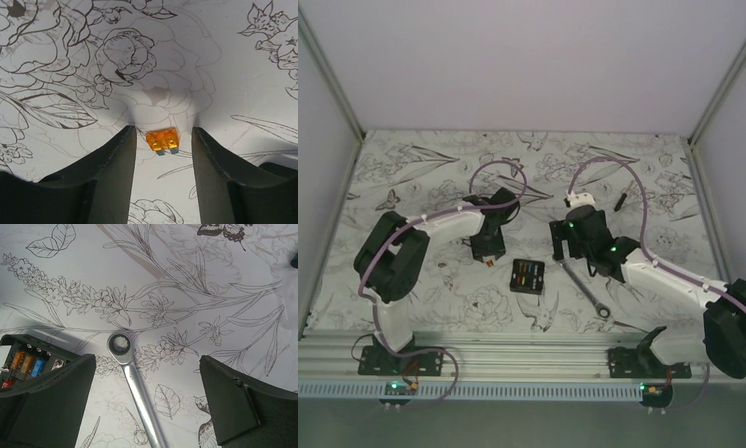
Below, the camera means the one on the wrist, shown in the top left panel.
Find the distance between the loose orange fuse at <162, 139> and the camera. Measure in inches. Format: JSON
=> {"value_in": 6.1}
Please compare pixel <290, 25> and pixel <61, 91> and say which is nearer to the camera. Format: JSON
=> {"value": "pixel <290, 25>"}
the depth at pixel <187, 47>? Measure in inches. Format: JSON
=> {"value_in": 4.7}
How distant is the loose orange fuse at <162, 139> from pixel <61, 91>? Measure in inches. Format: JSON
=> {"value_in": 2.5}
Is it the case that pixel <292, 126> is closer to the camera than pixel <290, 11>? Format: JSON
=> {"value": false}
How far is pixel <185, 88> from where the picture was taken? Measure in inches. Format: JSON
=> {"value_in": 5.3}
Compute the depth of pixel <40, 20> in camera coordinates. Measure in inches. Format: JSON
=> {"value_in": 4.7}
